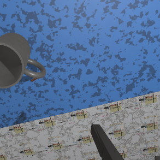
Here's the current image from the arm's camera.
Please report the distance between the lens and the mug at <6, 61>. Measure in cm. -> around 30 cm
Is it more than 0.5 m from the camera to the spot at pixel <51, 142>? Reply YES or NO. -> YES
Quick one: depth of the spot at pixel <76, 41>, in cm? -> around 31 cm
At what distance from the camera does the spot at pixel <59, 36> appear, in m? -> around 0.30 m
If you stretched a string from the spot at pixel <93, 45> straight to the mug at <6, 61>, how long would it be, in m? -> around 0.18 m
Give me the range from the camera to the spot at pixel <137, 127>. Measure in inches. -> around 53 in
